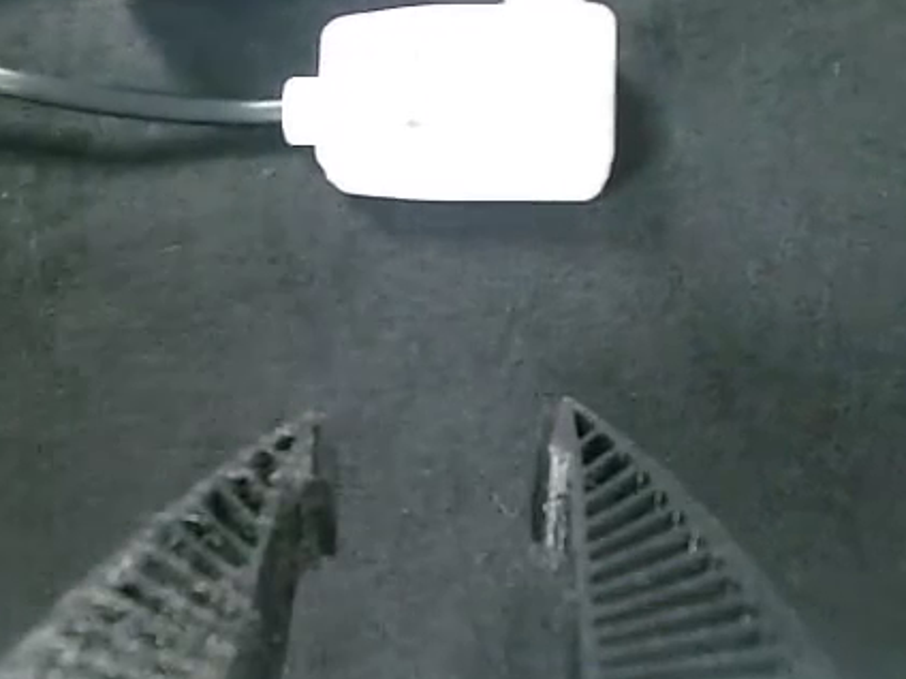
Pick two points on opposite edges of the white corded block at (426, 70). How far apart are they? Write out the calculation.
Physical span: about 4.9 cm
Edges: (319, 70), (616, 70)
Span in pixels = 616 - 319 = 297 px
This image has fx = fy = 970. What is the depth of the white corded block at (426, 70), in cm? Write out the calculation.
Depth = focal length * physical span / span in pixels = 970 * 4.9 / 297 = 16.0 cm
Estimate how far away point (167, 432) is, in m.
0.17
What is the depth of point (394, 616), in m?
0.17
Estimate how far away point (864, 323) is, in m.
0.17
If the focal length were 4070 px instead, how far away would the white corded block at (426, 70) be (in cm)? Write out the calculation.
Depth = focal length * physical span / span in pixels = 4070 * 4.9 / 297 = 67.1 cm
